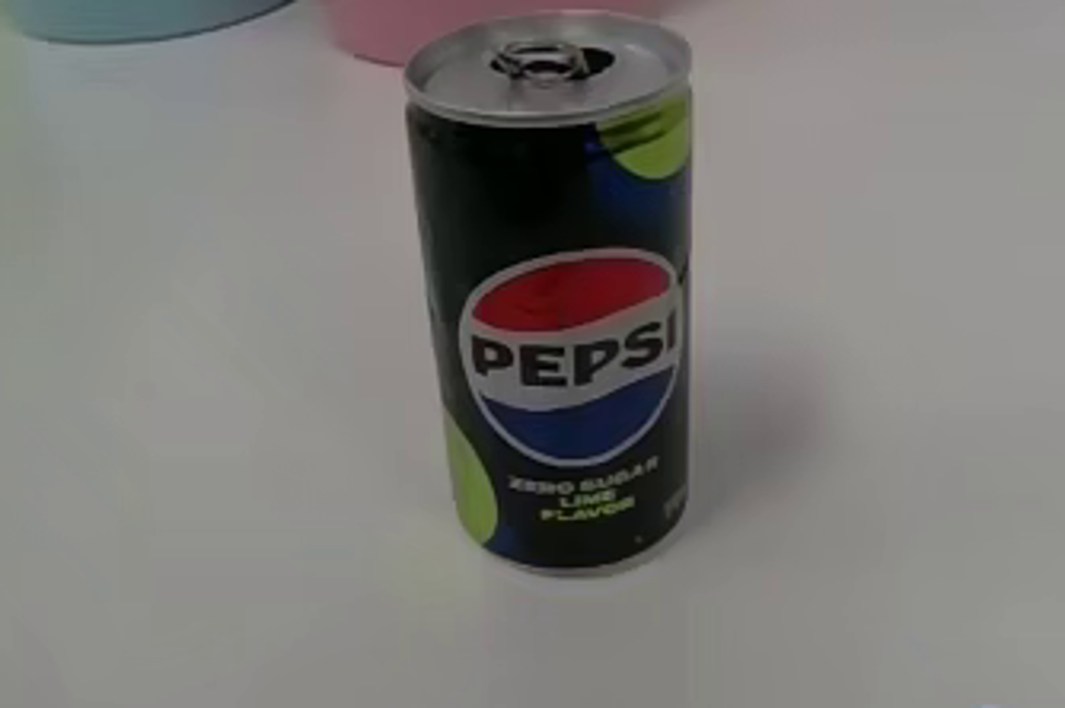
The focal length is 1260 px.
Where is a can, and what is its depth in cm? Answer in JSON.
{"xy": [553, 196], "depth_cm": 21.4}
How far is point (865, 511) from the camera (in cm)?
27.5
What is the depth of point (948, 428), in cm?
29.7
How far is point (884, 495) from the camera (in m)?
0.279
